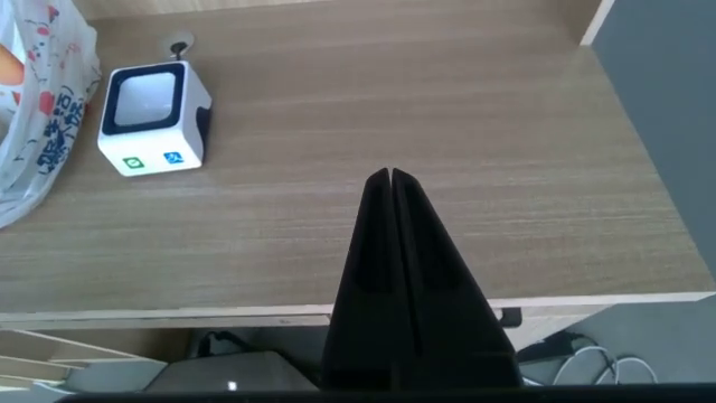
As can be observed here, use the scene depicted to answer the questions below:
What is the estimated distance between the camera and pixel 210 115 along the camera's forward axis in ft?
1.46

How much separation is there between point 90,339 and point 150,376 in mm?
233

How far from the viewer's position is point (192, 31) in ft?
1.75

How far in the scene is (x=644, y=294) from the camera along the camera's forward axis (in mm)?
314

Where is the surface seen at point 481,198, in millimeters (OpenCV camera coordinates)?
(126, -1, 367)

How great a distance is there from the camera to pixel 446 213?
36.0 cm

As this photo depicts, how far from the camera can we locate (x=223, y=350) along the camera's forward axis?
921 mm

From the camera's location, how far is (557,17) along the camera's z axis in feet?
1.67

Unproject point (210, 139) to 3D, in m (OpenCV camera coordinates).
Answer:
(-0.172, -0.071, 0.430)

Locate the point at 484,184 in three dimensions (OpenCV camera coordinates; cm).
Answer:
(13.2, -1.6, 37.5)

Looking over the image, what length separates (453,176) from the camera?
0.38m

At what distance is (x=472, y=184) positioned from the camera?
0.38 metres

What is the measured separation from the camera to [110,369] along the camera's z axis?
0.92 meters
